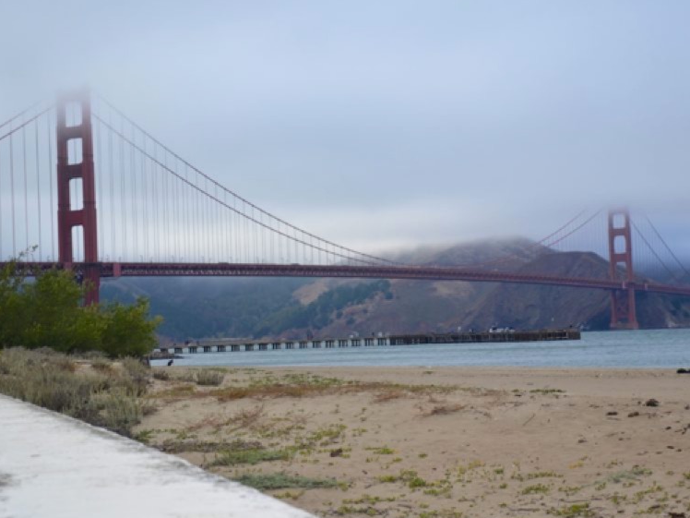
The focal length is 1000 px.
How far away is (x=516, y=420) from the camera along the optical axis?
13242 millimetres

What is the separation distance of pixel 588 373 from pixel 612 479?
24.8 metres

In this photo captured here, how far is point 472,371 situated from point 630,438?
27.4m

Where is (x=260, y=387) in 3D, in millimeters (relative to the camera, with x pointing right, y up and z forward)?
(-1877, -2850, 22295)

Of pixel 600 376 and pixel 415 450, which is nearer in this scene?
pixel 415 450

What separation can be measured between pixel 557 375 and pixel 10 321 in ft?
57.2

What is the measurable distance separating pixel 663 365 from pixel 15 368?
105 feet

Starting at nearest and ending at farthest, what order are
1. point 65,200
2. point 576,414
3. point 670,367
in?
point 576,414 → point 670,367 → point 65,200

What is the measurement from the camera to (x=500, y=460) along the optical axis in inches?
419

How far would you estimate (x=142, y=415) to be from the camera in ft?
51.5

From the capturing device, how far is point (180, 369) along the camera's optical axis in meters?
34.6

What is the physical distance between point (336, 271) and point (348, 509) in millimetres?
64026

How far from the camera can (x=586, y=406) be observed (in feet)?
47.5

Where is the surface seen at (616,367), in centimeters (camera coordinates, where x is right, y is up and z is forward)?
(1187, -472, 4422)

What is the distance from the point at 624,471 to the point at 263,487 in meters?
3.45

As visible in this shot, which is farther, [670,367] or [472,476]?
[670,367]

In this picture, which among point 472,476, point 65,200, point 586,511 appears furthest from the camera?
point 65,200

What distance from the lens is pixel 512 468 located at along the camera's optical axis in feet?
33.4

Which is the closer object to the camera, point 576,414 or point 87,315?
point 576,414

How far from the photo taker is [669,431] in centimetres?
1181

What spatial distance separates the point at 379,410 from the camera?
1531cm

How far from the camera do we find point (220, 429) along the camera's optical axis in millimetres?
14176

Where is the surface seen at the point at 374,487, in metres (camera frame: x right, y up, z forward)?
(0.28, -2.17, 9.59)
